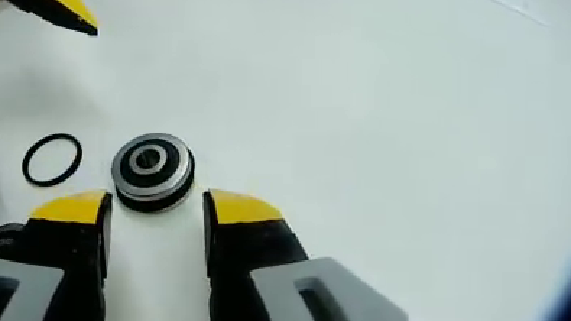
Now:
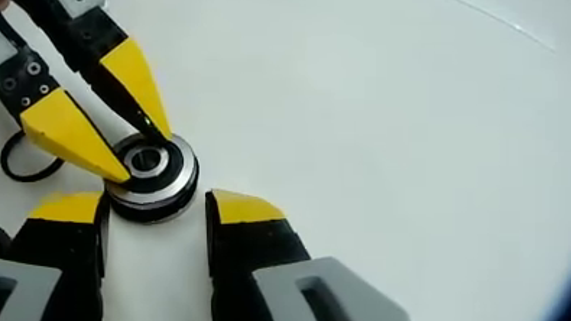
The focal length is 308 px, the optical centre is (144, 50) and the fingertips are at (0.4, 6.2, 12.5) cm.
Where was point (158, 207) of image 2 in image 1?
[159, 199]
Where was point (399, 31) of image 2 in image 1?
[387, 20]
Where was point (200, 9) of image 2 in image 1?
[194, 14]
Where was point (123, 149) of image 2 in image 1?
[129, 150]
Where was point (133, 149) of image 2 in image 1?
[138, 150]
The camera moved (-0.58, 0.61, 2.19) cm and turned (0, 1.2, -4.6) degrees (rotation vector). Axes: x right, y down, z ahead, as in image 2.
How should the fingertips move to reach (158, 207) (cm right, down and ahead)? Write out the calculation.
In image 1: (159, 199)
Lens distortion: too large to triangulate
Depth by eye: about 11.4 cm
Right of the camera: about 0.6 cm
Down from the camera: about 6.4 cm
Offset = (right, down, depth) - fingertips = (0.6, 6.4, 11.4) - (0.4, 6.2, 12.5) = (0.2, 0.2, -1.1) cm
Would closing now pinch that exact spot? yes
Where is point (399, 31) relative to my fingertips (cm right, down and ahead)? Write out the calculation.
In image 1: (387, 20)
Lens distortion: too large to triangulate
Depth by eye: about 20.2 cm
Right of the camera: about 22.4 cm
Down from the camera: about -1.8 cm
Offset = (right, down, depth) - fingertips = (22.4, -1.8, 20.2) - (0.4, 6.2, 12.5) = (22.0, -8.0, 7.7) cm
Would closing now pinch that exact spot? no
